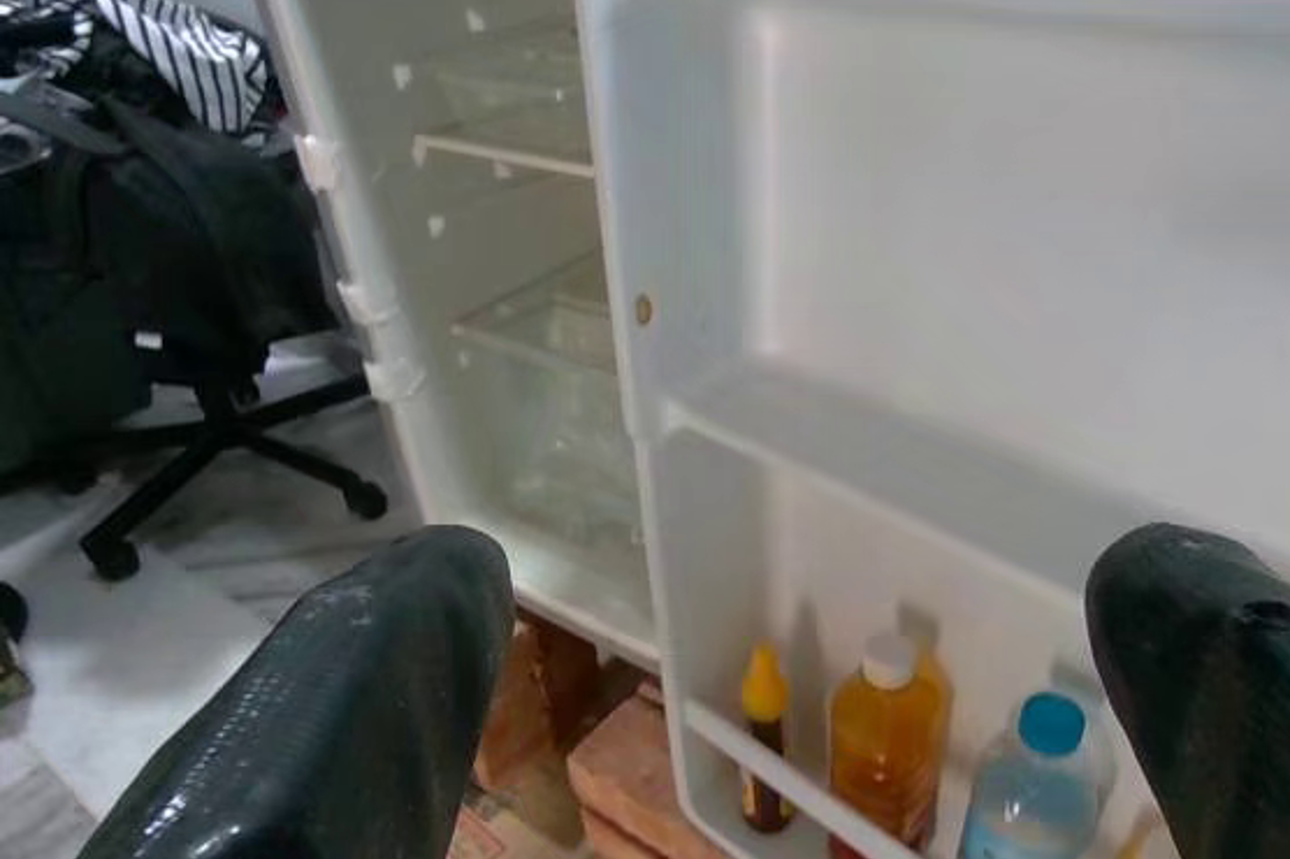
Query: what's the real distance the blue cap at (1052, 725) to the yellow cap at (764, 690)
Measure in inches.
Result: It's about 7.6 in.
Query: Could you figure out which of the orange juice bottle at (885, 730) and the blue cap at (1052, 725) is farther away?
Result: The orange juice bottle is more distant.
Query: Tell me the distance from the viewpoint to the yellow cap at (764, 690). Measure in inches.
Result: Looks like 23.0 in.
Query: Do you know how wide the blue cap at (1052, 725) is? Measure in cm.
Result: Around 2.9 cm across.
